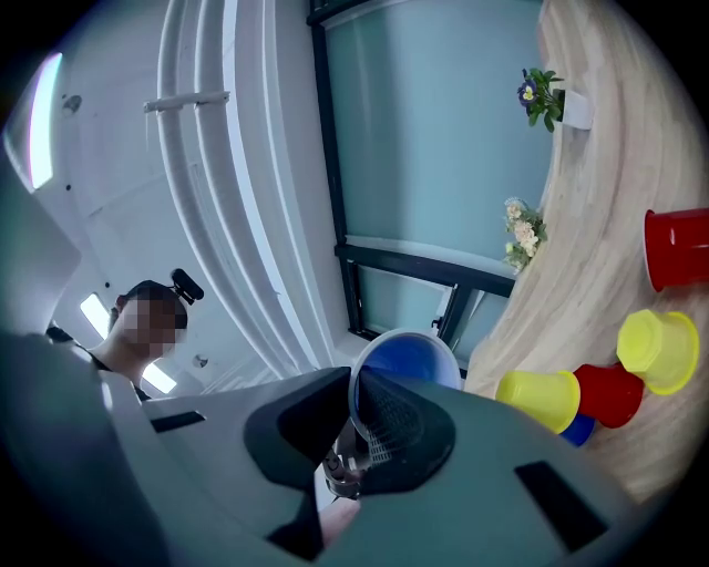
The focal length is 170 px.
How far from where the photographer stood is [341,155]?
0.903 metres

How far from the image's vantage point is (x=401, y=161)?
0.759 meters

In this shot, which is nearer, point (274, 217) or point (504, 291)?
point (504, 291)

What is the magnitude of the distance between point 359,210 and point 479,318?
108.1 centimetres

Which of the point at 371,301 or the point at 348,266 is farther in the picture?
the point at 371,301

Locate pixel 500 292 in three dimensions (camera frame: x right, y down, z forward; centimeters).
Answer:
(76.7, 4.5, 72.5)

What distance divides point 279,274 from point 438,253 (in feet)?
3.467

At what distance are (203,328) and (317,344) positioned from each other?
1.255m

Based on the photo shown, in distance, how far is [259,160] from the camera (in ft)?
2.485

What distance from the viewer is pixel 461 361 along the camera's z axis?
4.019ft

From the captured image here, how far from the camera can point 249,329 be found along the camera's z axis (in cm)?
99.2

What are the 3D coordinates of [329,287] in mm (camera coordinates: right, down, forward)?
(-207, 23, 1304)

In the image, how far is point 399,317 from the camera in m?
1.377

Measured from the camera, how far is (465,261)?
2.776ft

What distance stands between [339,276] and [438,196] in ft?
3.053

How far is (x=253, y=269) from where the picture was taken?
92.8cm

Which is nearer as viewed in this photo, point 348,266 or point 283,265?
point 283,265

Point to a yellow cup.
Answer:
(540, 398)

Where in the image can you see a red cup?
[608, 393]
